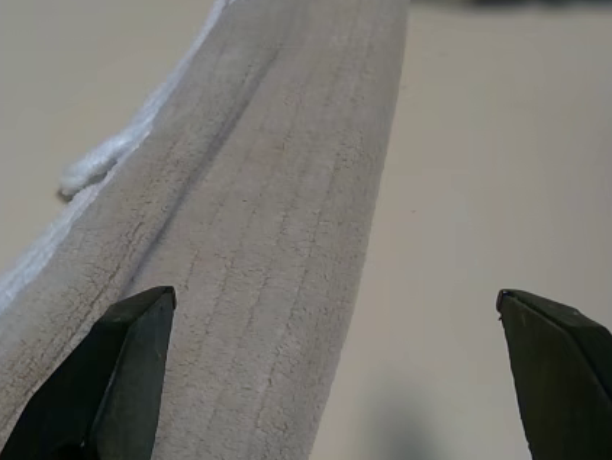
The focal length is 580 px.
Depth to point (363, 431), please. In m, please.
0.153 meters
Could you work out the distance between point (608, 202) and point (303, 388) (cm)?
14.6 centimeters
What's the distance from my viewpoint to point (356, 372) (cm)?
16.6 centimeters
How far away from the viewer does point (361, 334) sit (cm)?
17.5 centimeters
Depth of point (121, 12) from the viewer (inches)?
12.3 inches
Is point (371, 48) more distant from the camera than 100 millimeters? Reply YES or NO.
YES
